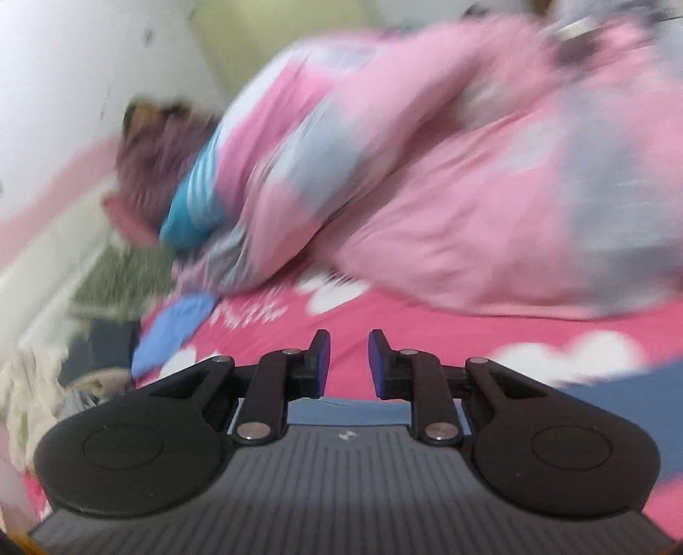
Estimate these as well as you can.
The distance between the lens and the point at 96,290 is 76.6 cm.
Between the point at 309,363 and the point at 319,490, the one closer to the camera is the point at 319,490.
From the point at 144,372 to the point at 542,241 it is 73.0 cm.
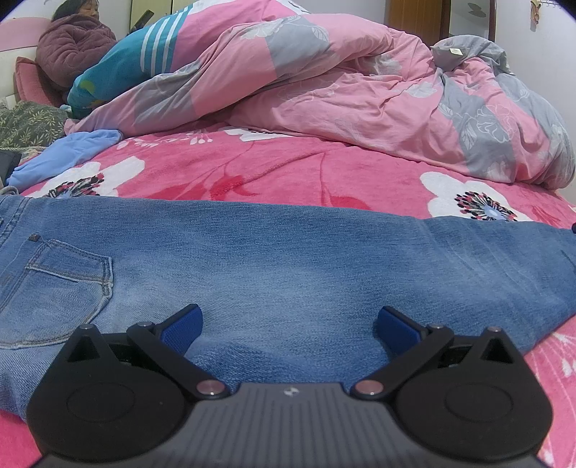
The distance between the lens and the point at 135,173 is 31.0 cm.
Between the point at 119,174 and the point at 438,333, the one closer to the camera is the point at 438,333.
From the point at 119,174 to the point at 208,57 it is 29.3 cm.
